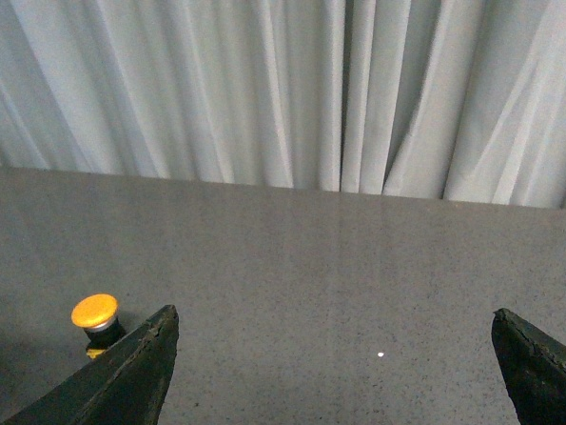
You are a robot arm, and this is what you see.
**Do you need to move left to be aligned with the yellow button at pixel <96, 310>? True or false?**
True.

**Distance from the jaw tips to the yellow button at pixel <96, 310> along the approach axis in inches? A rough figure will do.**
Approximately 7 inches.

